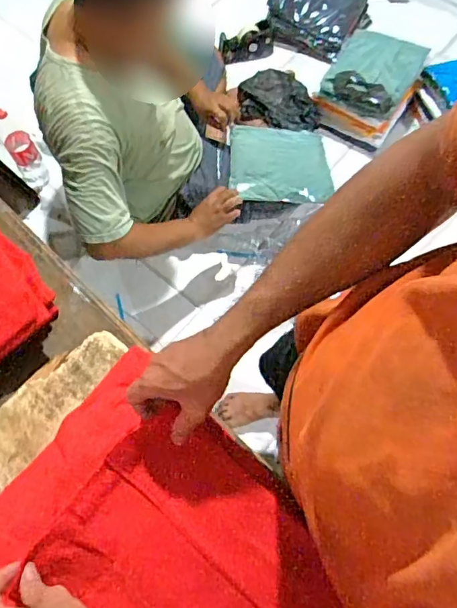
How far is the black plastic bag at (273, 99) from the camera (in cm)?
164.7
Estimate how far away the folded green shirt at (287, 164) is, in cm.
141.3
